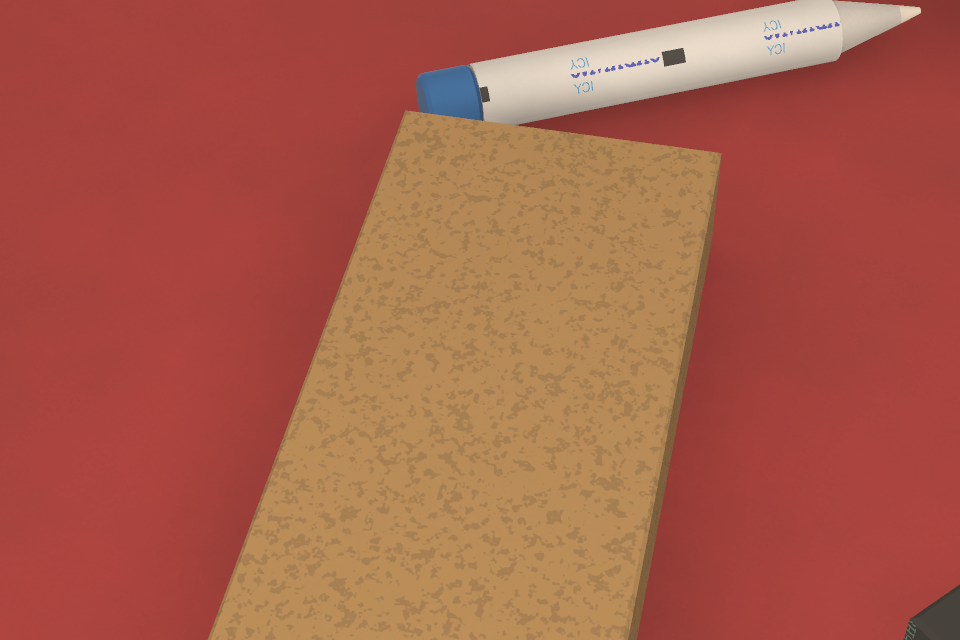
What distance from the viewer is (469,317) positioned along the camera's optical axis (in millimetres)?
359

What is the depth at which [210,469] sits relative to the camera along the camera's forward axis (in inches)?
14.69

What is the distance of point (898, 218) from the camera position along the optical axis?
41.8 centimetres

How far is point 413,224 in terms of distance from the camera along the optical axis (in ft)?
1.24

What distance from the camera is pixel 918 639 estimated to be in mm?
257

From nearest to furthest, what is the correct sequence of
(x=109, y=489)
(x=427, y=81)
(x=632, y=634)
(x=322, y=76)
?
1. (x=632, y=634)
2. (x=109, y=489)
3. (x=427, y=81)
4. (x=322, y=76)

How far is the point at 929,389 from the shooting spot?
38.3 centimetres

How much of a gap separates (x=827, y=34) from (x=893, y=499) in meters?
0.14

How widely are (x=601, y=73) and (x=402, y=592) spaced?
0.17m

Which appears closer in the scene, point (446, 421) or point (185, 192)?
point (446, 421)

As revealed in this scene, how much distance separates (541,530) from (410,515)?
0.03 metres

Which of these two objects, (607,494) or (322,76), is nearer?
(607,494)

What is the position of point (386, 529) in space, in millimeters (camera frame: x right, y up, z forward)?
(-17, -39, 325)

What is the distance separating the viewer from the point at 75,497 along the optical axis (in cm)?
36.9

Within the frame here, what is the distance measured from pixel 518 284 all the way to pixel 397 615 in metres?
0.08

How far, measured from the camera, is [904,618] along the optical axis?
1.133ft

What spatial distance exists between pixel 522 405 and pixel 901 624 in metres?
0.09

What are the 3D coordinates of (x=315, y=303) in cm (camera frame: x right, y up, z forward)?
(-3.8, 0.4, 40.4)

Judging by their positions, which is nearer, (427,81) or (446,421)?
(446,421)

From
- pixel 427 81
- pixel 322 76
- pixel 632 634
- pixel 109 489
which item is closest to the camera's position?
pixel 632 634

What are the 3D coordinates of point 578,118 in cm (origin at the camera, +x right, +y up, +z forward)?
(2.5, 5.1, 44.4)

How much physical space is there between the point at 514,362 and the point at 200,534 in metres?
0.07

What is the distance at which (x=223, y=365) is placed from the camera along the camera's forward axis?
1.287 feet
